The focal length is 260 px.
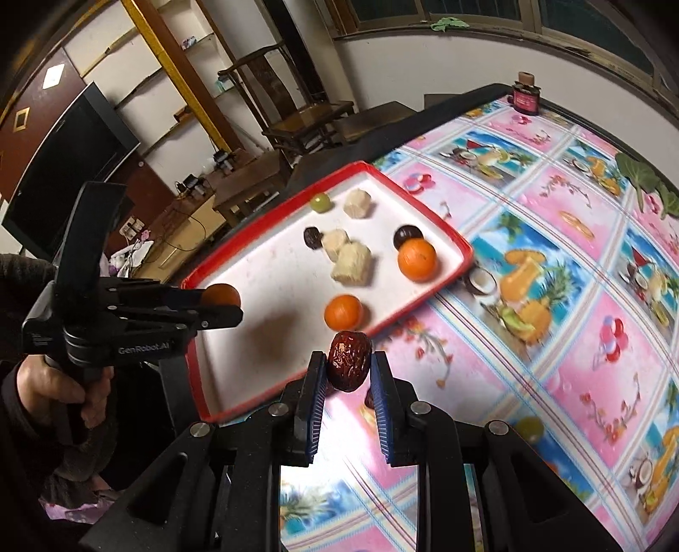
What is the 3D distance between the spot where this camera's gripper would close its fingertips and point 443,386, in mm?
105

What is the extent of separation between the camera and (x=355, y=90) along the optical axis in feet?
5.406

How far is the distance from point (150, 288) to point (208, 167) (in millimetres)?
1884

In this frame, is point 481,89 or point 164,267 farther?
point 164,267

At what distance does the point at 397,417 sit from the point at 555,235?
0.900 feet

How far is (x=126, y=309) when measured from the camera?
12.7cm

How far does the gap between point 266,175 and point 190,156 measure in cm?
106.4

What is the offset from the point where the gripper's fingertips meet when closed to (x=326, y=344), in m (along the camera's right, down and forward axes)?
(-0.019, 0.011, 0.106)

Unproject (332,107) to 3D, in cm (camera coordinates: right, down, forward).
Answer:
(-7.9, -107.3, 124.6)

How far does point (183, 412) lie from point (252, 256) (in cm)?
21.8

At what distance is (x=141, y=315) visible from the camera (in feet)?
0.433

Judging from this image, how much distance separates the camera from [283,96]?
124.0cm

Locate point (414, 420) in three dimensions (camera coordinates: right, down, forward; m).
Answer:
(0.020, 0.038, 0.070)

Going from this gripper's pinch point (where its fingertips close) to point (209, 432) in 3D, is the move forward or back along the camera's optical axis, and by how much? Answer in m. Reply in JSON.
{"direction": "back", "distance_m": 0.068}

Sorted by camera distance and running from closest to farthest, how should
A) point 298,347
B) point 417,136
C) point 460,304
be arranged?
point 460,304, point 298,347, point 417,136

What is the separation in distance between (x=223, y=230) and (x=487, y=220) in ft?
5.853

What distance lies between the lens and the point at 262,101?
1.224m

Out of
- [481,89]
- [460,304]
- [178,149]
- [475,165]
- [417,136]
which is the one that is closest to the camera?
[460,304]

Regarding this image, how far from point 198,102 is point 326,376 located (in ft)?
6.530

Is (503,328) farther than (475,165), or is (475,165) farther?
(475,165)

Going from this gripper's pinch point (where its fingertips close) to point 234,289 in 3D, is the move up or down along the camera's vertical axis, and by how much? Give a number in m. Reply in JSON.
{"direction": "up", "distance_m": 0.039}

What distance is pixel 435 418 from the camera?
68 mm

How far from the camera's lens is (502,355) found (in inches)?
7.25

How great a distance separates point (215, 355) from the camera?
268 millimetres

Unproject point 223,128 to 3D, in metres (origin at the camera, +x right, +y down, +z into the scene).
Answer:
(-0.891, -1.180, 1.471)

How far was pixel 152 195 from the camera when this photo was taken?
1486mm

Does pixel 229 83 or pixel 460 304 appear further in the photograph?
pixel 229 83
